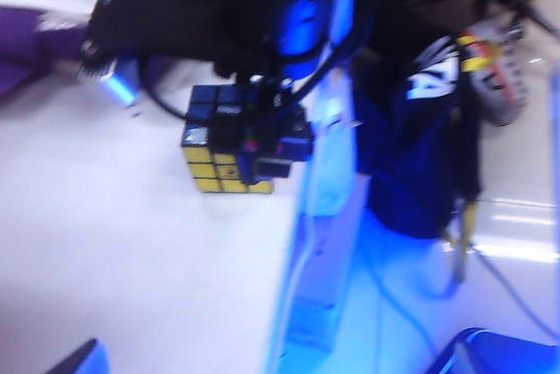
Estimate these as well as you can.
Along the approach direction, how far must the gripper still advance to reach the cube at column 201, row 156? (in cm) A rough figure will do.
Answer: 21
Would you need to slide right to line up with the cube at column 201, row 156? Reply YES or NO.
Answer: NO.
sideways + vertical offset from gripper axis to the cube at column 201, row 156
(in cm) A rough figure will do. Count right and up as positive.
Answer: [-7, -7]
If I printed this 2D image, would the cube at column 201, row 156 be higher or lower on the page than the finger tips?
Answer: Higher.
